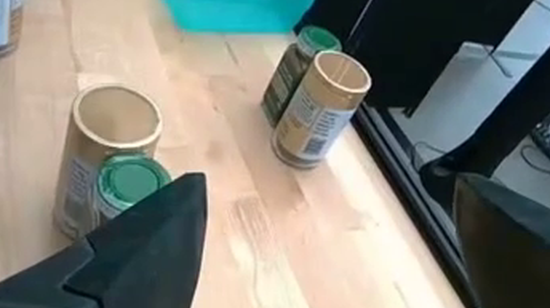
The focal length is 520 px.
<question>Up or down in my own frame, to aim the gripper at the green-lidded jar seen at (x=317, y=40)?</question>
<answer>down</answer>
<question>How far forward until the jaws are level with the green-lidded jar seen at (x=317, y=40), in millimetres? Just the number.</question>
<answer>408</answer>
